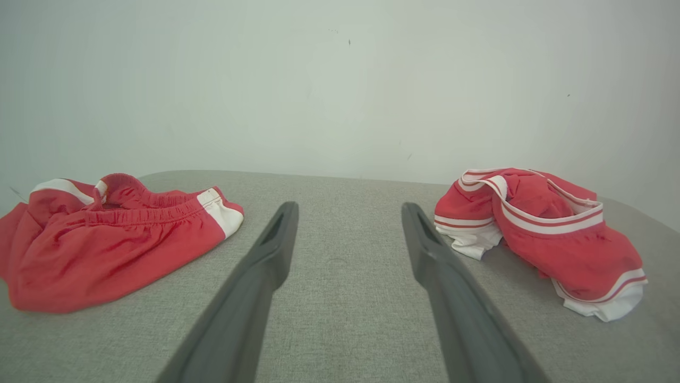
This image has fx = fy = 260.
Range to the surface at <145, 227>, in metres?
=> 0.26 metres, roughly.
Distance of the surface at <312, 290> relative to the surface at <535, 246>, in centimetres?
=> Approximately 22 centimetres.
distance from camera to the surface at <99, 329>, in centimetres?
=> 20 centimetres, roughly.
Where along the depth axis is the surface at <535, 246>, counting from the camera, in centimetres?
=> It's about 25 centimetres away.
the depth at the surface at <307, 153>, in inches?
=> 26 inches.
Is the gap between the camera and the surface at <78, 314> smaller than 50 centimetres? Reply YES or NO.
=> YES.
